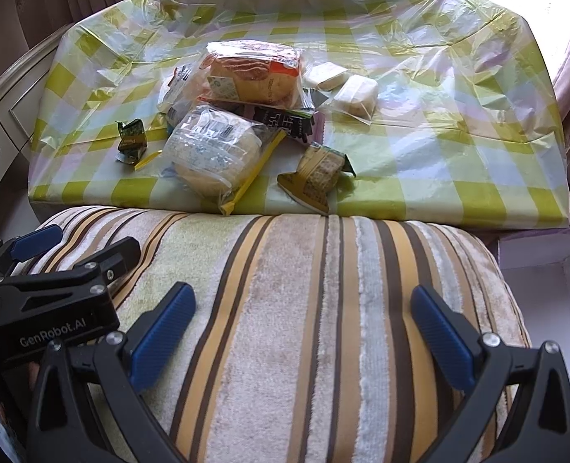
What distance is the surface at (189, 33) from the camera at? A rough figure will do. Use a full sentence. Along the camera's viewing axis, the surface at (189, 33) is 44 centimeters out.
Camera distance of the surface at (255, 207)? A rough figure will do. Use a full sentence. The distance between the lens and the surface at (255, 207) is 20 centimeters.
Is the camera closer to the surface at (191, 76) than to the surface at (204, 419)? (yes/no) No
Estimate how far from the lens the surface at (224, 241) is. A rough figure will do. Use a full sentence. In camera coordinates, the surface at (224, 241) has a depth of 14 centimeters.
How far is the surface at (249, 367) from me, looking through this camera? A rough figure will do. Use a full sentence. The image puts the surface at (249, 367) at a depth of 8 centimeters.
What is the true 3D distance from the surface at (224, 241) to the surface at (281, 151)? A rough figure will do. Use a full sentence. Between the surface at (224, 241) and the surface at (281, 151), the distance is 12 centimeters.
